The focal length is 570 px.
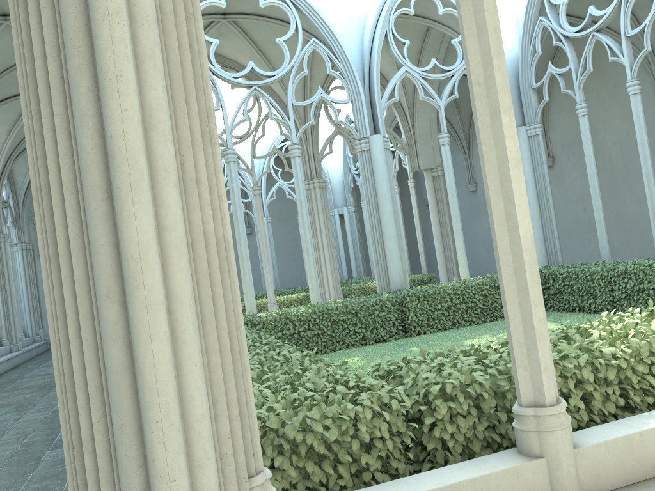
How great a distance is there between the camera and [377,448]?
2760 mm

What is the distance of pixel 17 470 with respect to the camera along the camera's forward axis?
18.5 feet

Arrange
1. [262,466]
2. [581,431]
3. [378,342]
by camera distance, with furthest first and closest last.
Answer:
[378,342] > [581,431] > [262,466]

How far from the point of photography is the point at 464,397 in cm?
295

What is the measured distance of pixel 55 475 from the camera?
17.3 ft

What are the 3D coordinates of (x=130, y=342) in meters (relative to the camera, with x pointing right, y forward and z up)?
(-0.68, 1.95, -0.33)

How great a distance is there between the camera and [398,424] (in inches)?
110

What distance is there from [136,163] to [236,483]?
1.22 meters

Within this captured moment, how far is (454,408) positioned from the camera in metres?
2.90

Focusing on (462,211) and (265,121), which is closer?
(265,121)

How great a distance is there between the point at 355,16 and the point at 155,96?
1209 centimetres

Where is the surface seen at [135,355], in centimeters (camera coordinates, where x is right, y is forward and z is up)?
(-64, 189, -37)

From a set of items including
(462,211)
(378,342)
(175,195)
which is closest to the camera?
(175,195)

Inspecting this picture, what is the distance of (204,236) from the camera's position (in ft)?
7.14

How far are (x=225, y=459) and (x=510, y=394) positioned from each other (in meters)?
1.58

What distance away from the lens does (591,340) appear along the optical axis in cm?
353

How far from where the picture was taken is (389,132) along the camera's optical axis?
16.9 m

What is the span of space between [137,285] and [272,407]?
142 cm

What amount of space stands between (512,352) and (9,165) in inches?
756

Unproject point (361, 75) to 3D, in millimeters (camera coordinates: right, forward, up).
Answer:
(704, 11885, 3572)

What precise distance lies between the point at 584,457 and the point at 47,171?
2.57 m

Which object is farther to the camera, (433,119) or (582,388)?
(433,119)
